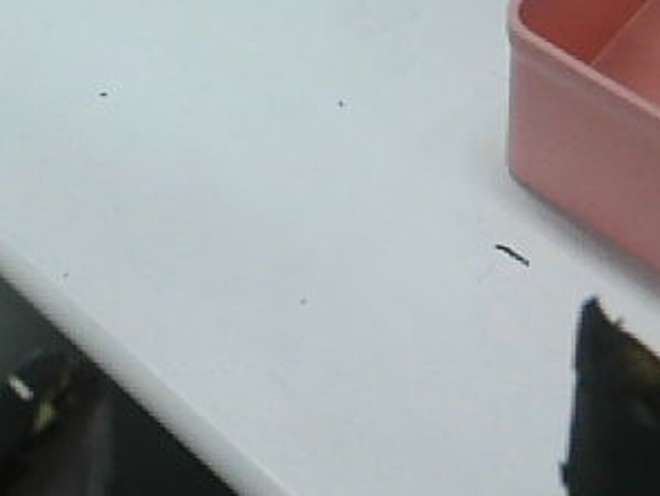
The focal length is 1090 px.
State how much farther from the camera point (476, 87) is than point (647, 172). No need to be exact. 10 centimetres
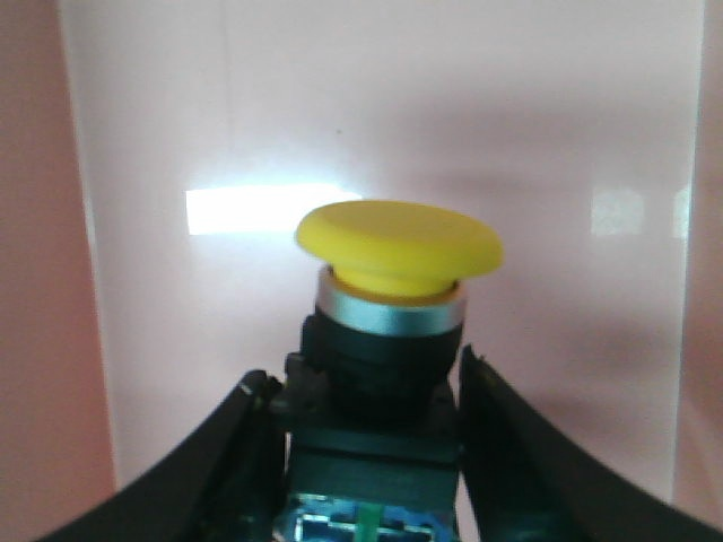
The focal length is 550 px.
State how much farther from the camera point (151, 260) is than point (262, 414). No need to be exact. 11 centimetres
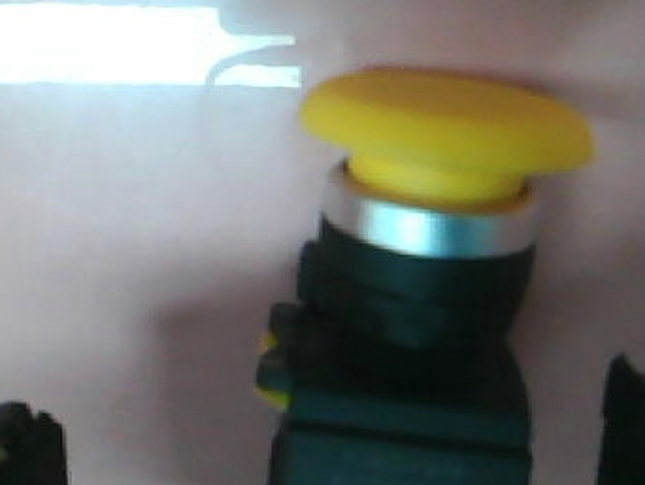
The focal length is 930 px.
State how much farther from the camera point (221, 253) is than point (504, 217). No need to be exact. 3 centimetres
